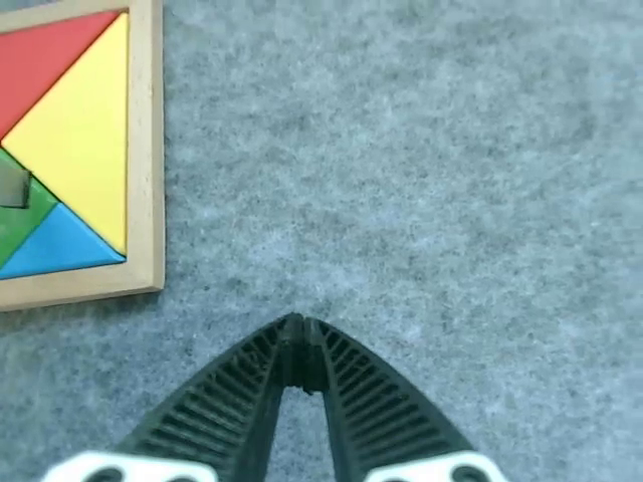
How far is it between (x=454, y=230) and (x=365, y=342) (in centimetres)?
4.6

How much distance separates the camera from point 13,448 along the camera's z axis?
0.15 m

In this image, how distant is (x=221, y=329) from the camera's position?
14.8 cm

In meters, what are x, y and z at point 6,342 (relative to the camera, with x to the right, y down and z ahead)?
(-0.114, 0.035, 0.158)

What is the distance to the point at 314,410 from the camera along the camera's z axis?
5.45 inches

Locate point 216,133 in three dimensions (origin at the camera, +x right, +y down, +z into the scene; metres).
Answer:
(-0.042, -0.040, 0.165)

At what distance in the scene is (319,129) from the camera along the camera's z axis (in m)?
0.16

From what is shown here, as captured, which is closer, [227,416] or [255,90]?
[227,416]

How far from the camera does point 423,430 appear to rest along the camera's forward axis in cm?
8.6

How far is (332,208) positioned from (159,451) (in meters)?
0.09

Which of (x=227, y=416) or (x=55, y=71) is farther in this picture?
(x=55, y=71)

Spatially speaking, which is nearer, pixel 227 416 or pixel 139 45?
pixel 227 416

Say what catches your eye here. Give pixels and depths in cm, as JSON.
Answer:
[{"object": "small blue triangle", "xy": [60, 246], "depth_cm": 15.3}]

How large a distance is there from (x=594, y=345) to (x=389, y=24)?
4.99 inches

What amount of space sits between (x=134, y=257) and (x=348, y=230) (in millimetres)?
71

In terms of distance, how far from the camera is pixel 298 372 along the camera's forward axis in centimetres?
11.6

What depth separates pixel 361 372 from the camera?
0.10m

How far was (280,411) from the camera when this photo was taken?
0.458ft
